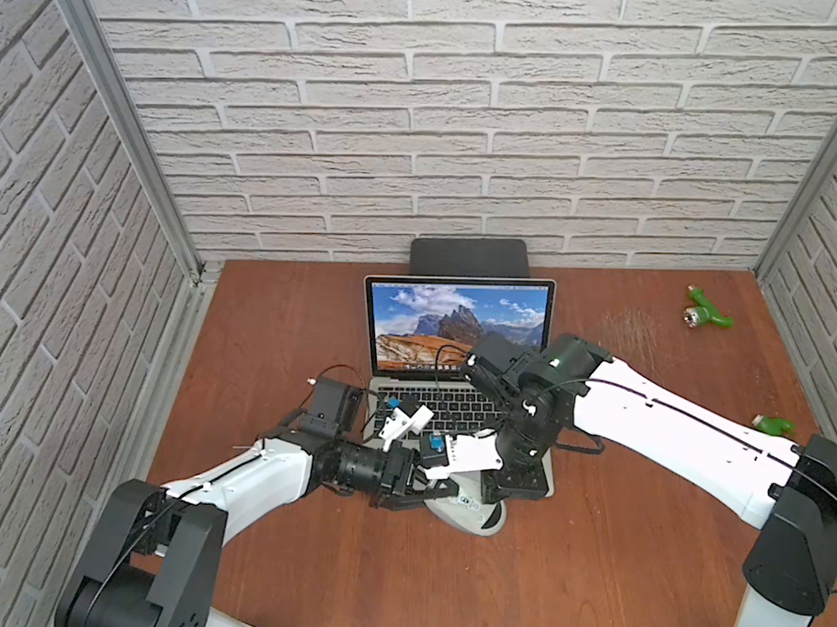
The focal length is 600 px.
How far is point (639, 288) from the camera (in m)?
1.216
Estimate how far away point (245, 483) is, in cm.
54.9
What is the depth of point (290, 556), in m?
0.867
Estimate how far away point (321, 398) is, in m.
0.743
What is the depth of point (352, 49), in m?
0.917
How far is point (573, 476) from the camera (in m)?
0.945
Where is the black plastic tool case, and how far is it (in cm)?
(428, 257), 118.8 cm
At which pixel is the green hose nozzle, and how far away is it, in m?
(703, 312), 1.128 m
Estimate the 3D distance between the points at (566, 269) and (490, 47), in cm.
48.9
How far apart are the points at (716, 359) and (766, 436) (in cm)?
64.5
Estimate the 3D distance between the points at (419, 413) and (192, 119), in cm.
64.4
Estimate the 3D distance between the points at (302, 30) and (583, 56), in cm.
43.0
